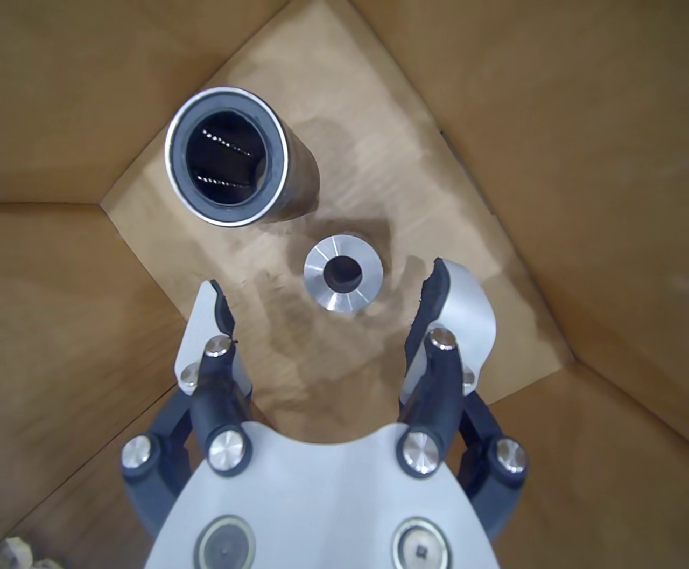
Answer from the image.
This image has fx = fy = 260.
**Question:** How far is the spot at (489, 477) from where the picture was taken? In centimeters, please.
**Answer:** ~6.1 centimeters.

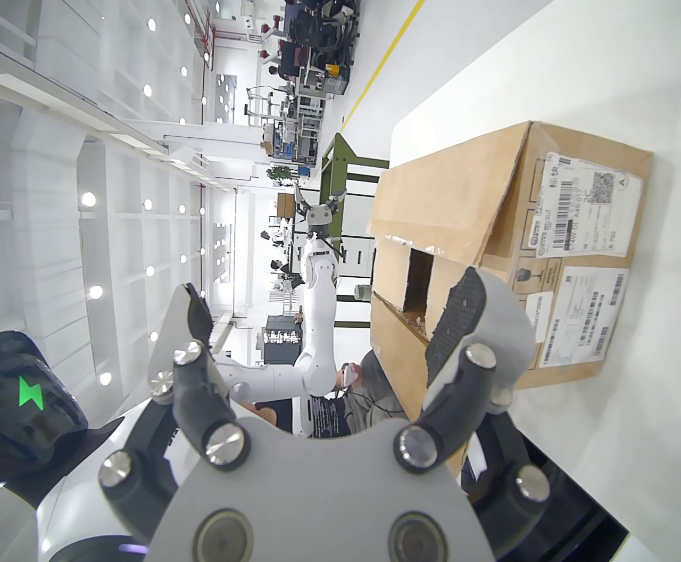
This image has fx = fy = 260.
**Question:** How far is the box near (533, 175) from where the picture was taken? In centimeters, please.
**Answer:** ~18.5 centimeters.

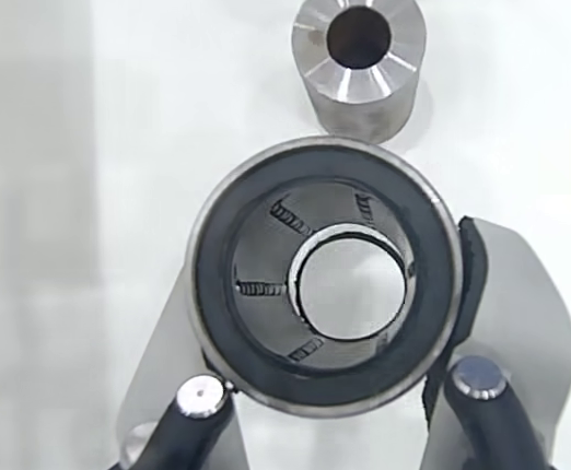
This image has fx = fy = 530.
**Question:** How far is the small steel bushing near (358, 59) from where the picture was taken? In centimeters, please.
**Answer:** ~15.0 centimeters.

